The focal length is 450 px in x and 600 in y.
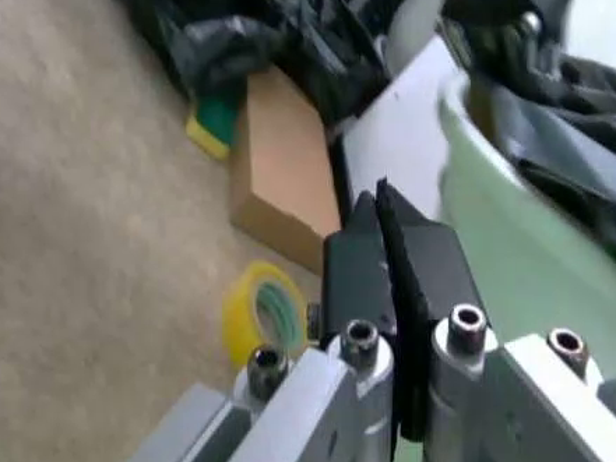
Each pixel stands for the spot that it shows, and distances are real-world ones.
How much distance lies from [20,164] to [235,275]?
0.879ft

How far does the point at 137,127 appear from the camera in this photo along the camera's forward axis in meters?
0.61

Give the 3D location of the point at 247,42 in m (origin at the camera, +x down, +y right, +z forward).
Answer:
(-0.213, -0.091, 0.681)

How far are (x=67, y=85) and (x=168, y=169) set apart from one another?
13.9 centimetres

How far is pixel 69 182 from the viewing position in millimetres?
501

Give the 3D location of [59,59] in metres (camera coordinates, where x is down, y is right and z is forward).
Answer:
(-0.158, -0.304, 0.560)

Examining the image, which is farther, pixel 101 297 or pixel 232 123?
pixel 232 123

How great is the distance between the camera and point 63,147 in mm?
514

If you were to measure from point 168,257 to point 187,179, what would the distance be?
4.52 inches

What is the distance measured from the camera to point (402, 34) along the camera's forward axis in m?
1.21

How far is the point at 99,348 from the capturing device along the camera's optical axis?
1.476ft

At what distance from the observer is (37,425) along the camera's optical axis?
383 mm

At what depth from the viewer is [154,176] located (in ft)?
1.96

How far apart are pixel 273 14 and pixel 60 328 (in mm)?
516

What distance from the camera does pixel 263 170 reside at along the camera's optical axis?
0.67 m

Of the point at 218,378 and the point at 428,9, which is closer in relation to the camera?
the point at 218,378

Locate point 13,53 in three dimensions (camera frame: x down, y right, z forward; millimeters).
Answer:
(-149, -330, 515)

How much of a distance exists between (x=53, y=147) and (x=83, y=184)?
4.3cm

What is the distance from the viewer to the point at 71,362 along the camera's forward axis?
42.5 centimetres

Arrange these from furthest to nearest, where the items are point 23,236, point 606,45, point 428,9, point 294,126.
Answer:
point 428,9 > point 294,126 > point 606,45 > point 23,236

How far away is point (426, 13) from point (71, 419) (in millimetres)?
1061

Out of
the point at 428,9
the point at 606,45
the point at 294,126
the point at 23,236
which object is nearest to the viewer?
the point at 23,236
